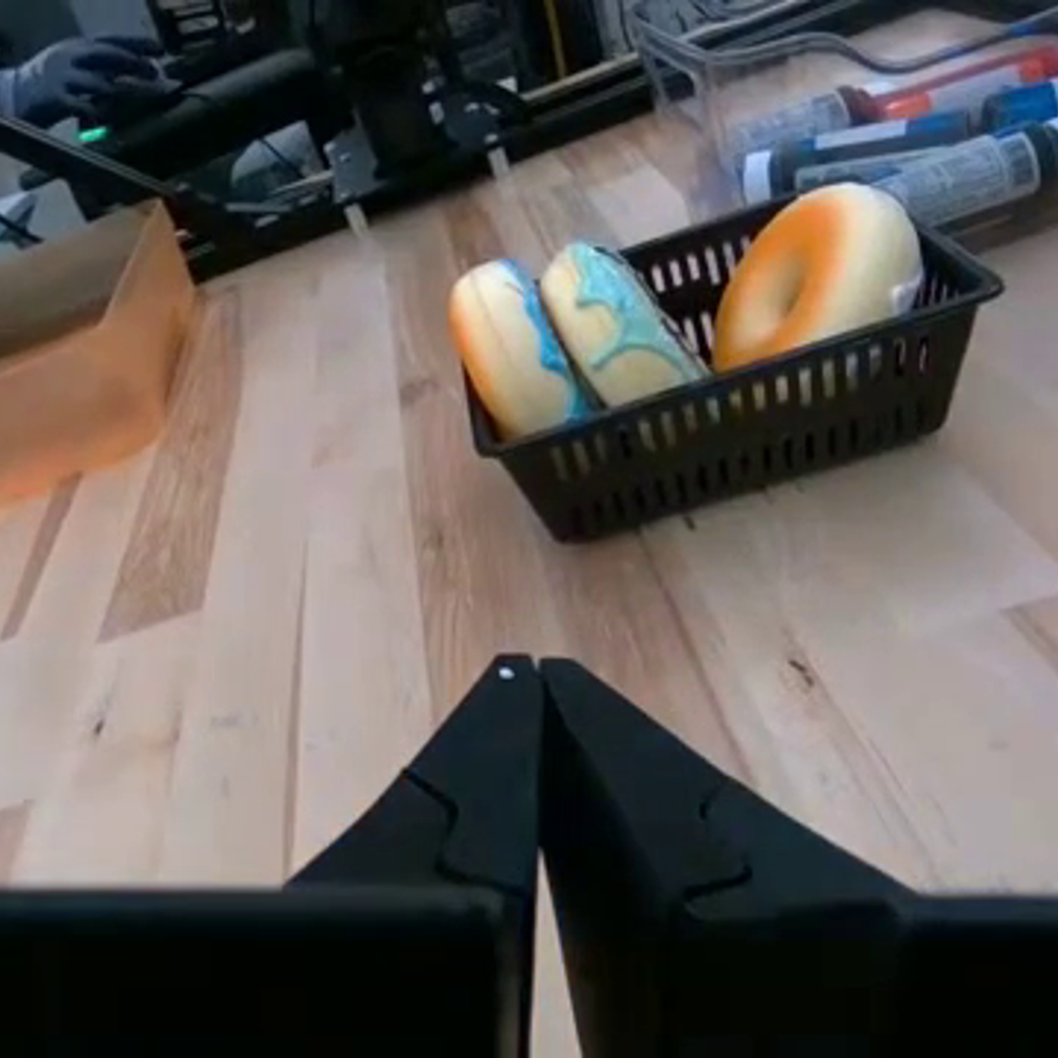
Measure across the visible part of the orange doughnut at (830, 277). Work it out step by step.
Actual span ≈ 6.6 cm
Opposite edges: (723, 298), (915, 232)
Span in pixels = √((915 - 723)² + (298 - 232)²) = 203 px
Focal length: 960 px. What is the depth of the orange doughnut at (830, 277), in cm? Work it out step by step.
Depth = focal length · actual span / span in pixels = 960 · 6.6 / 203 = 31.2 cm
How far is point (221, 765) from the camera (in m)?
0.297
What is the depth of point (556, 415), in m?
0.287
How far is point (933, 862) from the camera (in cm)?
20.2
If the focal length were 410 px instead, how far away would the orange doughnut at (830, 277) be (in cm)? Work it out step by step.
Depth = focal length · actual span / span in pixels = 410 · 6.6 / 203 = 13.3 cm
